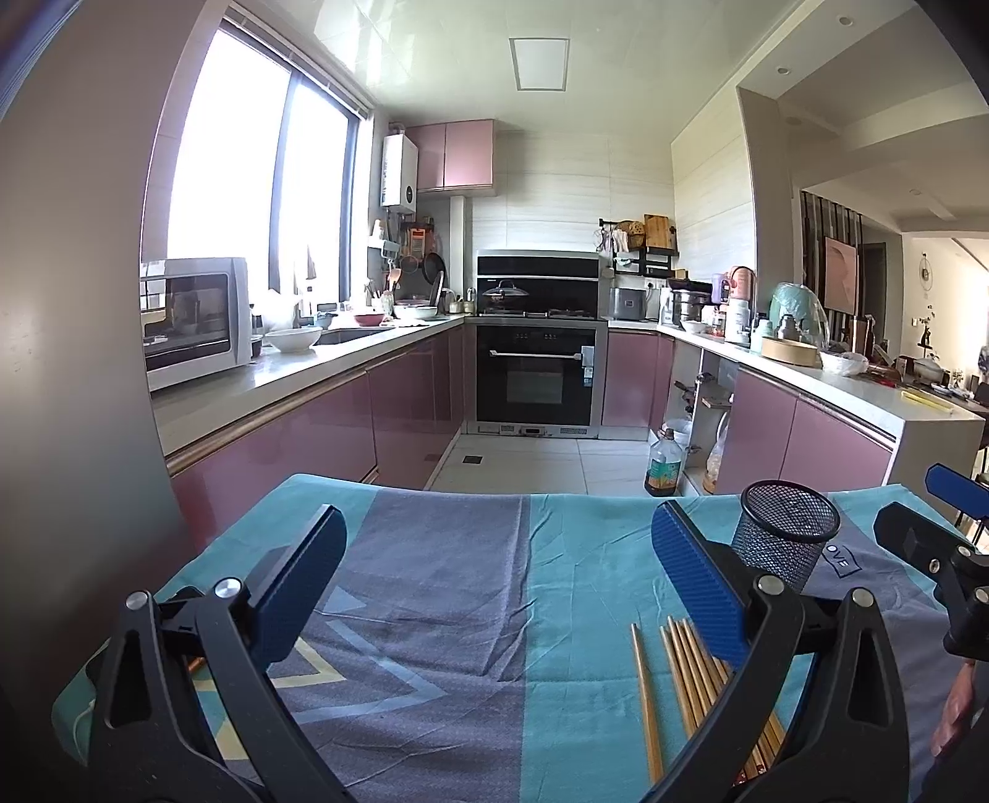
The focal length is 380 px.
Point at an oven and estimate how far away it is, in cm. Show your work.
Pixel: (537, 372)
Edges: (467, 374), (603, 380)
Size in the image = √((603 - 467)² + (380 - 374)²) = 136 px
Actual size ≈ 87.6 cm
Depth = focal length · actual size / size in the image = 380 · 87.6 / 136 = 244.8 cm
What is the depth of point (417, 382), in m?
1.570
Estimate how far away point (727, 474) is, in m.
1.299
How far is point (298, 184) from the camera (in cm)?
152.3
